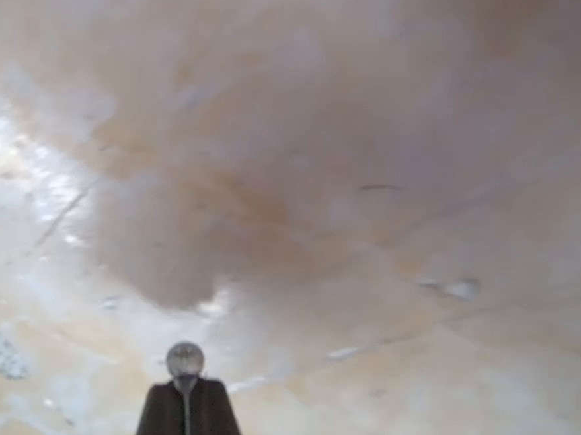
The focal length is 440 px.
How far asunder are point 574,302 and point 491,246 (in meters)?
0.03

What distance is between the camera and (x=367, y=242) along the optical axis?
0.12 m

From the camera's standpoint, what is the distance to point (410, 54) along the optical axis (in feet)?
0.33

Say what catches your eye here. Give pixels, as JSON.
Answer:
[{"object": "single screw", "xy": [184, 360]}]

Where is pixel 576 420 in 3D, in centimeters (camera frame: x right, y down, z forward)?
(7.7, 5.2, 15.6)

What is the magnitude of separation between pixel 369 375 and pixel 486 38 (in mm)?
83

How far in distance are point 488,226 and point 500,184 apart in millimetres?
10

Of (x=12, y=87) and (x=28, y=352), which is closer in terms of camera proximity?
(x=12, y=87)

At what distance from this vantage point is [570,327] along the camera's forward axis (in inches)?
5.54

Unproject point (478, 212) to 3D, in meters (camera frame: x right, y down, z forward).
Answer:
(0.042, -0.002, 0.119)

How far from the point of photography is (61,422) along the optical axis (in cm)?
12.0

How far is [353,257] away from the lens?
0.385ft

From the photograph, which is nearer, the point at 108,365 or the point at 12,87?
the point at 12,87

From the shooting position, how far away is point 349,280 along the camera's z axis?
4.73 inches

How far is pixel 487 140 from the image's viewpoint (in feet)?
0.37

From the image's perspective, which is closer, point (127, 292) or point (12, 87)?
point (12, 87)

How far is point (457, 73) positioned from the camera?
0.339 feet

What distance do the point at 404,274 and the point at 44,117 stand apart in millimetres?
93
